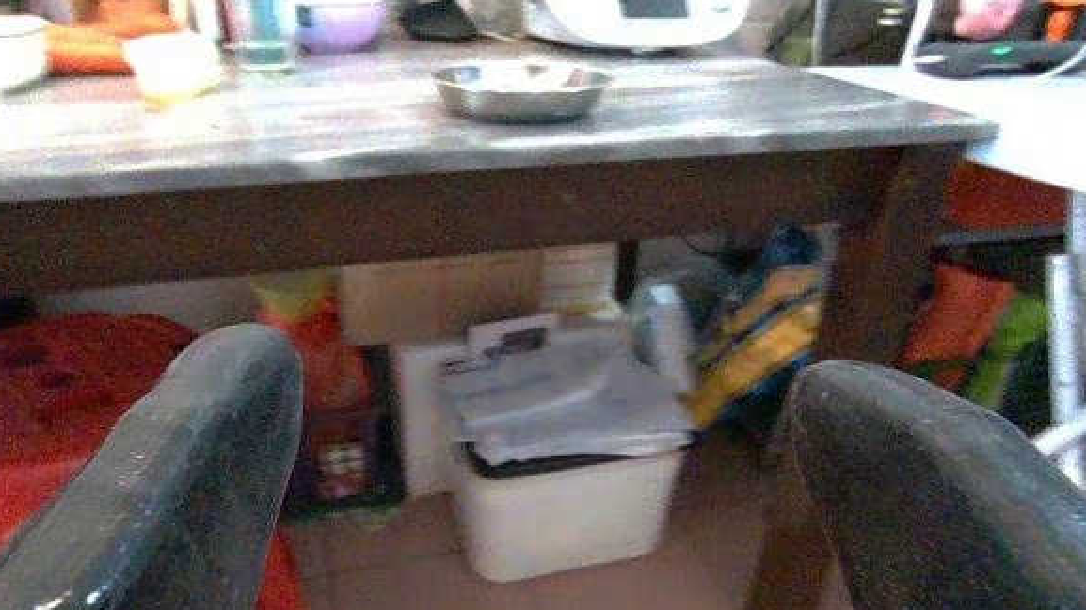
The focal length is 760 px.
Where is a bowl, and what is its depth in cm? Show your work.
Location: (494, 93)
Edge pixels: (439, 91), (603, 91)
Apparent span = 603 − 439 = 164 px
Physical span ≈ 13.3 cm
Depth = focal length × physical span ÷ apparent span = 760 × 13.3 ÷ 164 = 61.6 cm
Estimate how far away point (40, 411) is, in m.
0.701
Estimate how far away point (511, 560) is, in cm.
109.9
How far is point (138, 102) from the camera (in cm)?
67.4
